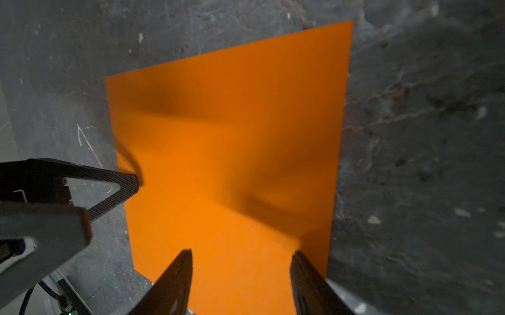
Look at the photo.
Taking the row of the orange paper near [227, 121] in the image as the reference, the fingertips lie below it.
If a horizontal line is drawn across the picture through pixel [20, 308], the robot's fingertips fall above it.
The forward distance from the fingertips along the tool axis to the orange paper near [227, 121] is 42 millimeters.
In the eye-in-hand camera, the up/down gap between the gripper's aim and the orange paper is 58 millimeters up.
